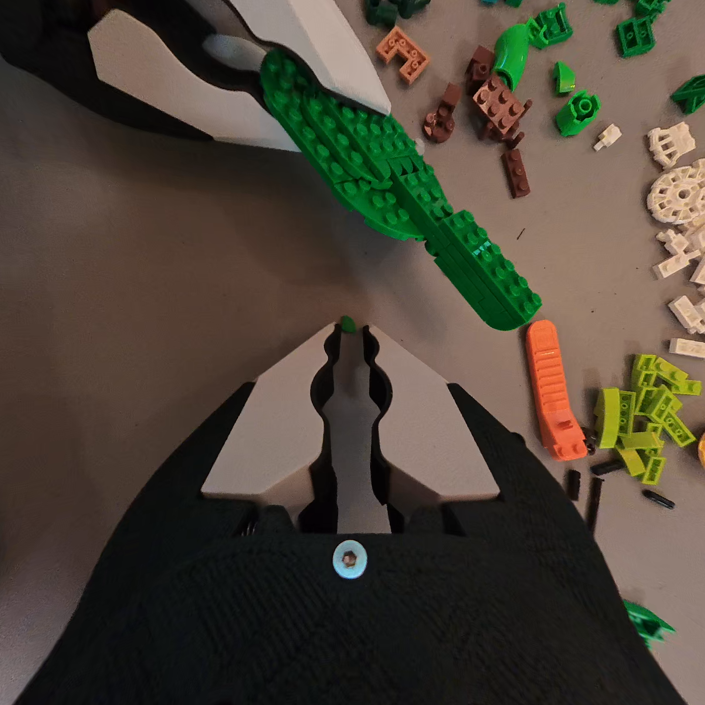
**Question:** I'd like the distance from the camera to the point at column 376, row 517. Give it in cm.
**Answer:** about 15.7 centimetres

**Question:** What's the camera's distance to the point at column 338, row 132? Give it in cm.
**Answer:** about 10.8 centimetres

**Question:** need distance the point at column 376, row 517 to the point at column 189, row 392
Give it in cm.
**Answer:** about 11.6 centimetres

**Question:** What's the z-distance of the point at column 189, row 392 from the camera? Give it in cm.
**Answer:** about 15.2 centimetres

**Question:** hey which is further back, the point at column 504, row 302 or the point at column 646, row 373
**Answer:** the point at column 646, row 373

